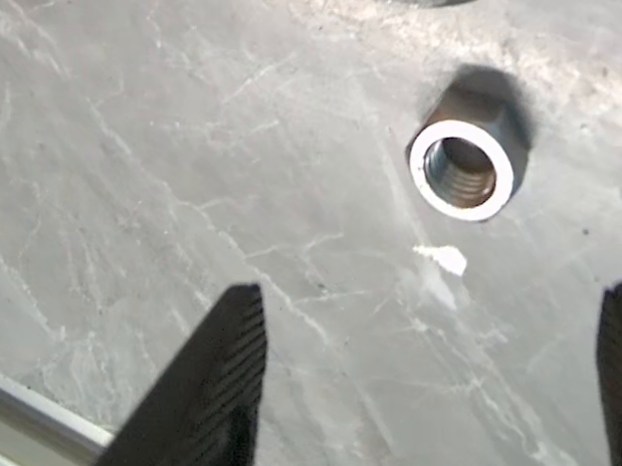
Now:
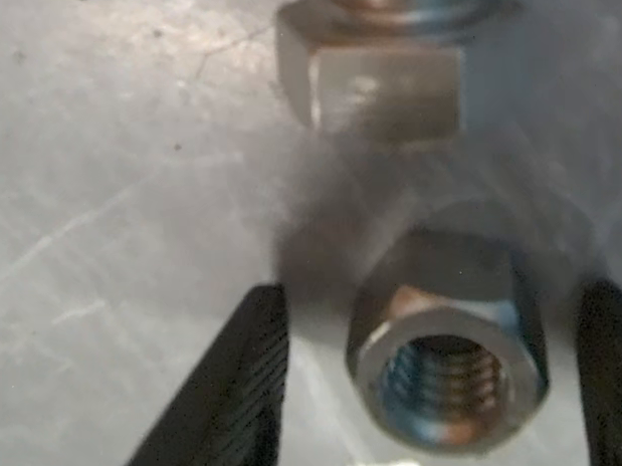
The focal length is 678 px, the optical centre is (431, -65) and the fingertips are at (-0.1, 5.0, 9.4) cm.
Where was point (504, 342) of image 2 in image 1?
[494, 147]
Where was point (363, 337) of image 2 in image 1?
[415, 140]
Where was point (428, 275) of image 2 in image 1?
[455, 109]
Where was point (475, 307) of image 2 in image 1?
[479, 123]
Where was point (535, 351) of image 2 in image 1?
[515, 158]
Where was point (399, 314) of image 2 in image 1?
[436, 125]
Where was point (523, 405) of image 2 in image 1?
[504, 189]
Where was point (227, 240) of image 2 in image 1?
[346, 87]
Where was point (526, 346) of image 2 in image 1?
[507, 151]
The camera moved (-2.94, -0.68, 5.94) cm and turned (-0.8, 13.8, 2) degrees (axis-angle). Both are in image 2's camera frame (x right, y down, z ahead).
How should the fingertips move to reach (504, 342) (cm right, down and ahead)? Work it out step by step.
Match in image 1: (494, 147)
Lens distortion: small
Without the rotation = (494, 147) rotated by (0.8, -13.8, -2) degrees = (337, 138)
Shift in y = 138 - 342 = -204 px
Pixels from centre = 138 - (-65) = 203 px
Depth = (focal length * move down - pixels from centre * move ahead) / shift = (678 * (-0.68) - 203 * 5.94) / (-204) = (-461.04 - 1205.82) / (-204) = -1666.86 / (-204) = 8.2 cm
Right of the camera: about 0.9 cm
Down from the camera: about 4.6 cm
From the fingertips = (right, down, depth) - fingertips = (0.9, 4.6, 8.2) - (-0.1, 5.0, 9.4) = (1.0, -0.4, -1.2) cm
If I closed now, would that point be between the fingertips? yes
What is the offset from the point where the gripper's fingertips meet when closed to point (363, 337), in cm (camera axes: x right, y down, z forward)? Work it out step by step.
Match in image 1: (415, 140)
Lens distortion: small
Without the rotation = (415, 140) rotated by (0.8, -13.8, -2) degrees = (255, 140)
Shift in y = 140 - 337 = -197 px
Pixels from centre = 140 - (-65) = 205 px
Depth = (focal length * move down - pixels from centre * move ahead) / shift = (678 * (-0.68) - 205 * 5.94) / (-197) = (-461.04 - 1217.7) / (-197) = -1678.74 / (-197) = 8.5 cm
Right of the camera: about -0.9 cm
Down from the camera: about 4.8 cm
From the fingertips = (right, down, depth) - fingertips = (-0.9, 4.8, 8.5) - (-0.1, 5.0, 9.4) = (-0.8, -0.2, -0.9) cm
If I closed now, would that point be between the fingertips? yes
